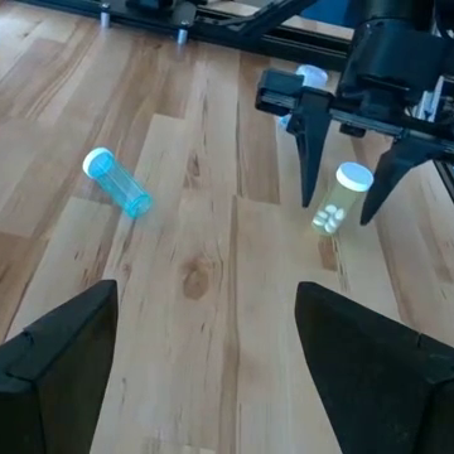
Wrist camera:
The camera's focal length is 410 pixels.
If you push the small yellow bottle at 353,175 sideways from its right side, as seen from the camera, does it move away from the gripper or toward the gripper? Toward the gripper
Seen from the camera, to align the gripper with the blue bottle at 104,169, should I move the blue bottle at 104,169 left or right? Right
Suppose the lens faces north horizontally: is the blue bottle at 104,169 more to the east or west of the image centre? West
Would the test x < width / 2 evaluate to true for the small yellow bottle at 353,175? No
